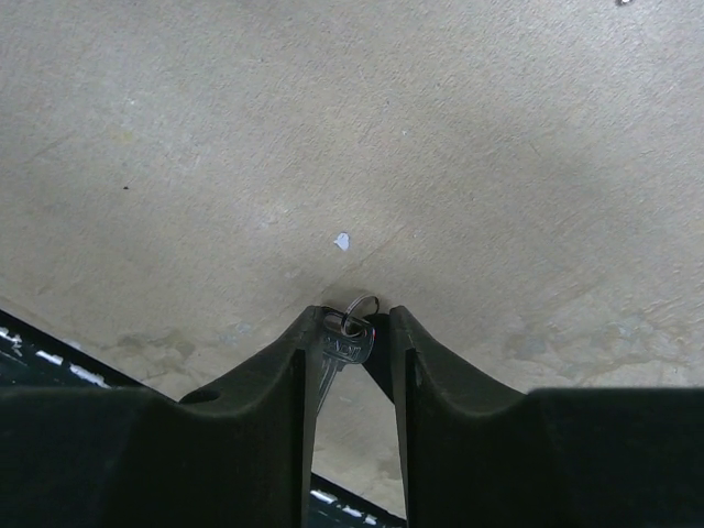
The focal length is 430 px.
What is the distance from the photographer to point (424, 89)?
5.02 inches

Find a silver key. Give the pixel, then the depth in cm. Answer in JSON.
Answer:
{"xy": [342, 352], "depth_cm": 16.0}

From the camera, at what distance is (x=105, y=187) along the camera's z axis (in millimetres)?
139

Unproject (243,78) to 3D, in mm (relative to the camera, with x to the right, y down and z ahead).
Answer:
(-34, -56, 126)

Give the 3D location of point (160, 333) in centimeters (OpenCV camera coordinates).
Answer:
(-7.5, 2.4, 16.2)

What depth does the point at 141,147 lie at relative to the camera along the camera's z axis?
134 millimetres

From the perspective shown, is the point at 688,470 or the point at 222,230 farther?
the point at 222,230

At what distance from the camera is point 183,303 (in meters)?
0.156

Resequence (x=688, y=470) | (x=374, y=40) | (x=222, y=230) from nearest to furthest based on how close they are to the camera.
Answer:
(x=688, y=470), (x=374, y=40), (x=222, y=230)

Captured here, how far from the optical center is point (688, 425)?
0.107ft

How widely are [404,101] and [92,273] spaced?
0.399 feet

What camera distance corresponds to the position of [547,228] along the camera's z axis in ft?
0.475

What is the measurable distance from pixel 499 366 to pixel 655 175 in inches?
3.34

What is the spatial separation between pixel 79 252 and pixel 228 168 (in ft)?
0.205

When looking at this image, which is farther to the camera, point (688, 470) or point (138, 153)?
point (138, 153)

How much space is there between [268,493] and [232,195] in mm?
98

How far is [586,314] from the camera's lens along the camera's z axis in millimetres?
158

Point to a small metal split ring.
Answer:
(362, 309)

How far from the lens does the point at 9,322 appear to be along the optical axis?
0.521ft
